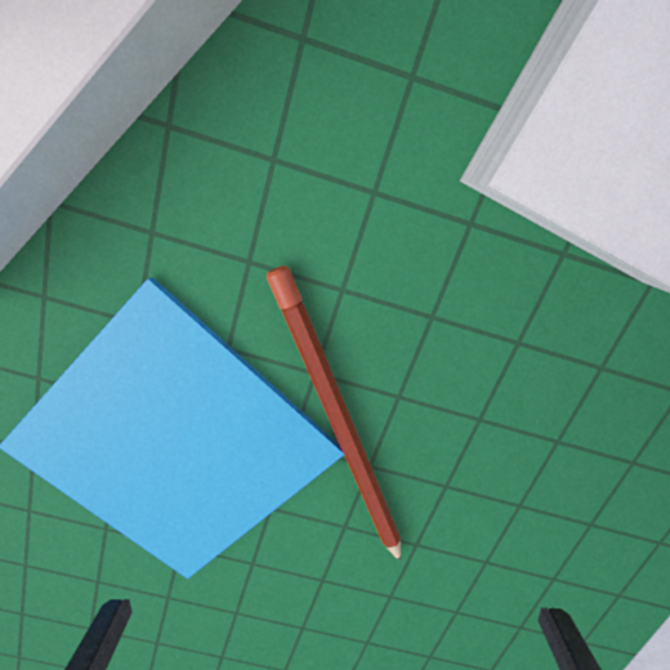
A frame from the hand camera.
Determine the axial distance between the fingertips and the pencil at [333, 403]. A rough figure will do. 55 millimetres
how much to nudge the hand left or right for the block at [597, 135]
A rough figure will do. right 60 millimetres
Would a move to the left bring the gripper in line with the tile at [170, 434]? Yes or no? yes
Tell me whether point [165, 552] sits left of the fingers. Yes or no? yes
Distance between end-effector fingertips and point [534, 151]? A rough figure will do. 124 millimetres
